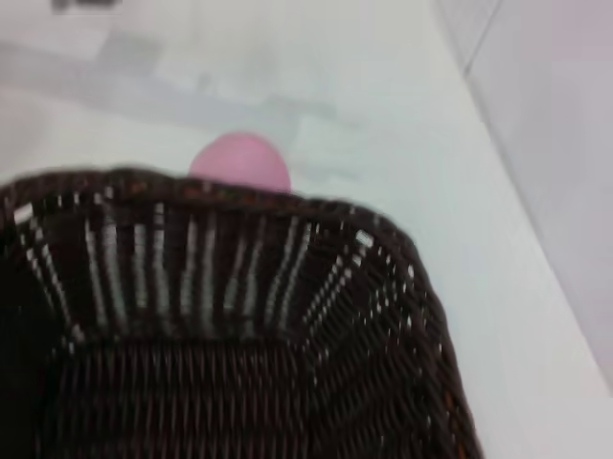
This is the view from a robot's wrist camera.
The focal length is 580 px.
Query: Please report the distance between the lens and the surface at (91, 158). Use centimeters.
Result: 47.8 centimeters.
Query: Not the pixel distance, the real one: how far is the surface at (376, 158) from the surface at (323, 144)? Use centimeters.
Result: 5.1 centimeters.
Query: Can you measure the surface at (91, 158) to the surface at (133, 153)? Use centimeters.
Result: 3.3 centimeters.
